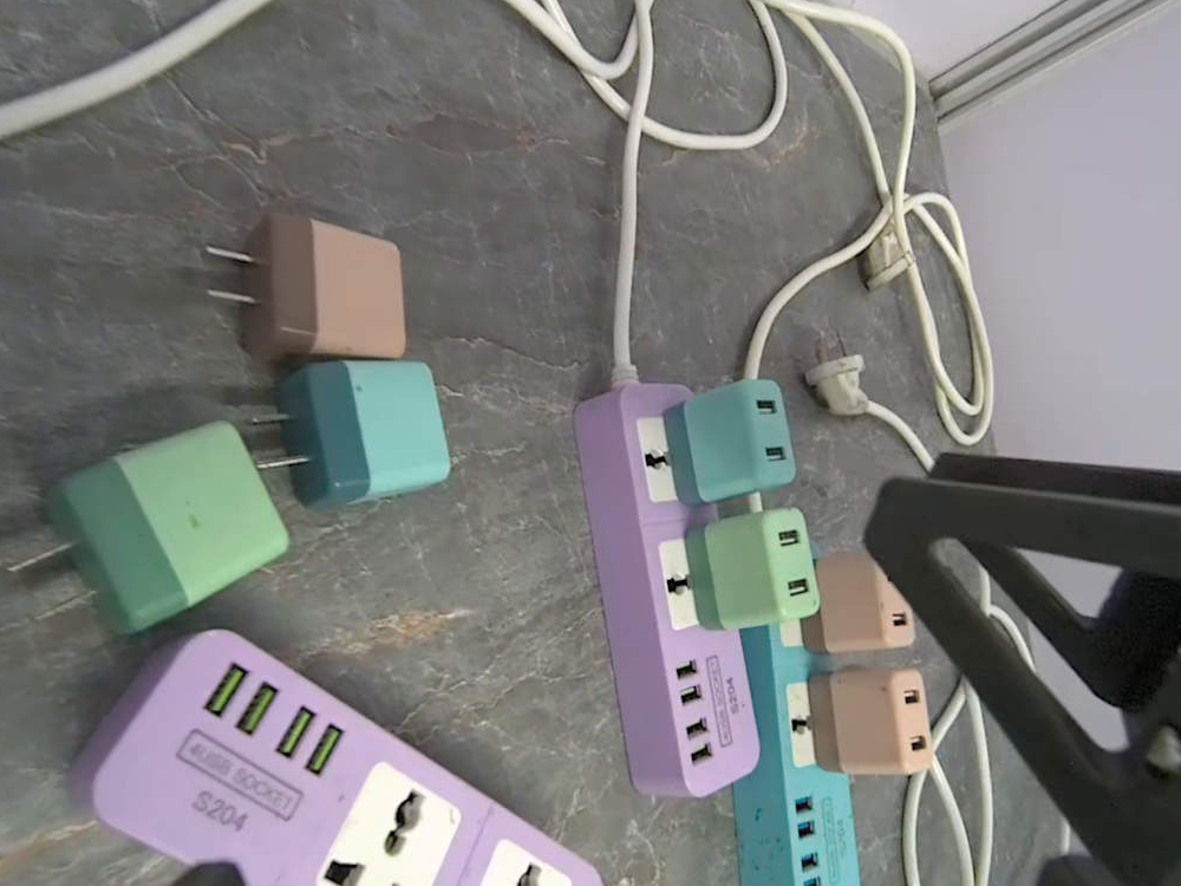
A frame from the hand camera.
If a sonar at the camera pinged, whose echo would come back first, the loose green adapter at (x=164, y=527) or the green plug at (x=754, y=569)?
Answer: the loose green adapter
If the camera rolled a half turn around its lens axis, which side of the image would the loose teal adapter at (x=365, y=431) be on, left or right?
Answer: right
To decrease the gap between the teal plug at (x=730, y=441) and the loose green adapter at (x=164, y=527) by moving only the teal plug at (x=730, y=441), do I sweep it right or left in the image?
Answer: left
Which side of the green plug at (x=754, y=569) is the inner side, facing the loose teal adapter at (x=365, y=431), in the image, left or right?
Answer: left
